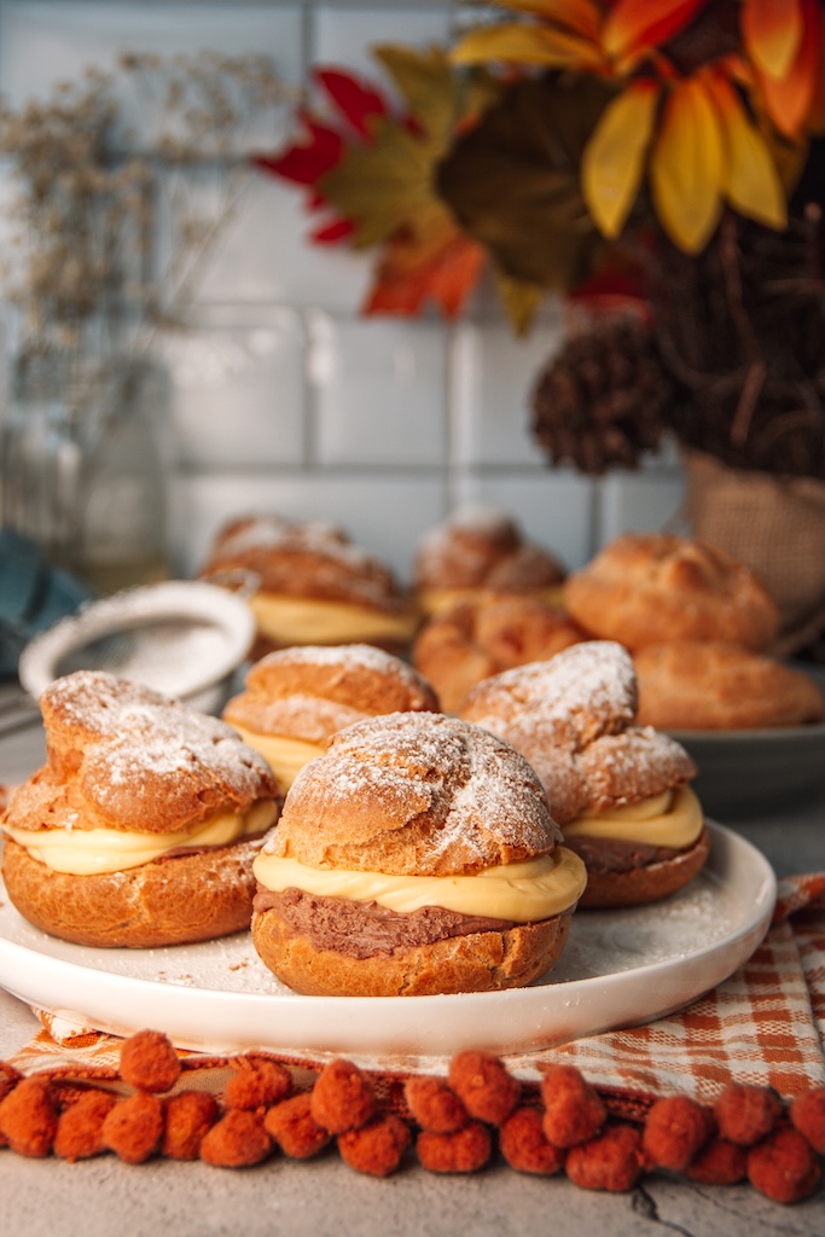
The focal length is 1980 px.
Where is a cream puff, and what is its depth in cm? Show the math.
Position in the image: (413, 866)
Edges: (257, 893), (559, 841)
Span in the image = √((559 - 257)² + (893 - 841)²) = 306 px
Real span ≈ 6.8 cm
Depth = focal length × real span / span in the image = 1980 × 6.8 / 306 = 44.0 cm
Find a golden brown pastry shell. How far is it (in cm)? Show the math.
Position in the image: (413, 964)
Edges: (265, 964), (559, 954)
Span in the image = √((559 - 265)² + (964 - 954)²) = 294 px
Real span ≈ 6.5 cm
Depth = focal length × real span / span in the image = 1980 × 6.5 / 294 = 43.8 cm
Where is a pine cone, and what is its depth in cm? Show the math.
Position in the image: (603, 399)
Edges: (568, 462), (643, 323)
Span in the image = √((643 - 568)² + (462 - 323)²) = 158 px
Real span ≈ 6.3 cm
Depth = focal length × real span / span in the image = 1980 × 6.3 / 158 = 78.9 cm
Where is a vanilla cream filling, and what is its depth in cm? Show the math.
Position in the image: (443, 890)
Edges: (257, 878), (581, 890)
Span in the image = √((581 - 257)² + (890 - 878)²) = 324 px
Real span ≈ 7.2 cm
Depth = focal length × real span / span in the image = 1980 × 7.2 / 324 = 44.0 cm
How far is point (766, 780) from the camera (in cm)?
63.7
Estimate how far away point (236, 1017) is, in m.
0.42
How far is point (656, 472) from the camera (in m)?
1.01
